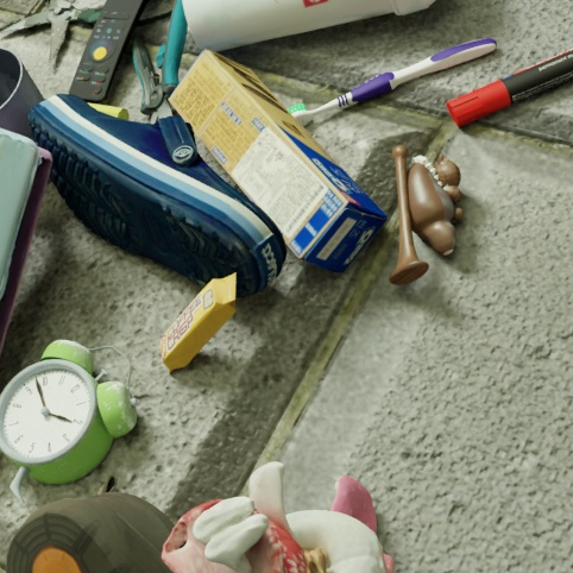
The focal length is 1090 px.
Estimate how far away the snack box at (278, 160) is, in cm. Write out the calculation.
Edge pixels: (187, 72), (359, 253)
True size parallel to the image plane ≈ 19.1 cm
Size in the image = sqrt((359 - 187)^2 + (253 - 72)^2) = 250 px
Depth = focal length * true size / size in the image = 1090 * 19.1 / 250 = 83.3 cm
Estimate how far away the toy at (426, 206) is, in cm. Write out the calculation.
Edge pixels: (404, 145), (402, 284)
True size parallel to the image plane ≈ 9.8 cm
Size in the image = sqrt((404 - 402)^2 + (284 - 145)^2) = 139 px
Depth = focal length * true size / size in the image = 1090 * 9.8 / 139 = 76.8 cm
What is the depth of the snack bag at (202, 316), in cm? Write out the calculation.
Edge pixels: (236, 280), (162, 363)
True size parallel to the image plane ≈ 7.7 cm
Size in the image = sqrt((236 - 162)^2 + (363 - 280)^2) = 111 px
Depth = focal length * true size / size in the image = 1090 * 7.7 / 111 = 75.6 cm
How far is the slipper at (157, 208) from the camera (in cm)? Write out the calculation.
Edge pixels: (41, 102), (258, 292)
True size parallel to the image plane ≈ 22.1 cm
Size in the image = sqrt((258 - 41)^2 + (292 - 102)^2) = 288 px
Depth = focal length * true size / size in the image = 1090 * 22.1 / 288 = 83.6 cm
